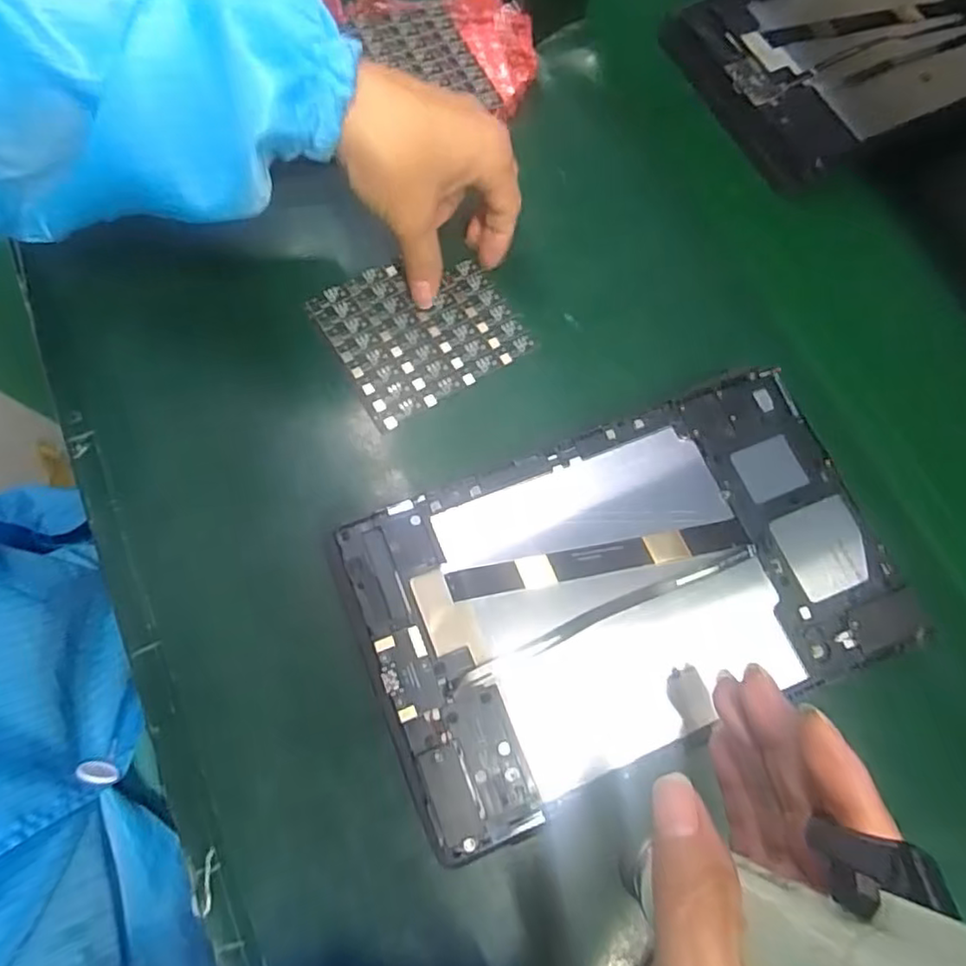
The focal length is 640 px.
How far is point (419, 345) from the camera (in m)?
0.362
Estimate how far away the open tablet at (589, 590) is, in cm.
29.9
